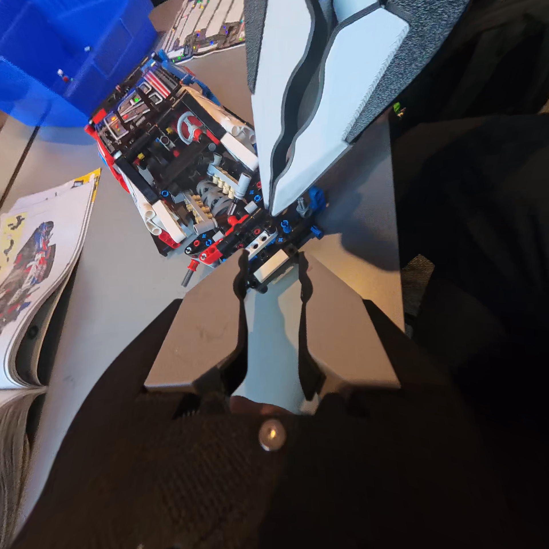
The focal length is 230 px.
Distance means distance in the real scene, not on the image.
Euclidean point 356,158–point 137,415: 199 mm
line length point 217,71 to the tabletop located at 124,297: 286 mm
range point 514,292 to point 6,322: 501 mm
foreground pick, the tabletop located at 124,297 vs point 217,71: the tabletop located at 124,297
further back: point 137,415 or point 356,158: point 356,158
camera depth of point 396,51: 86 mm
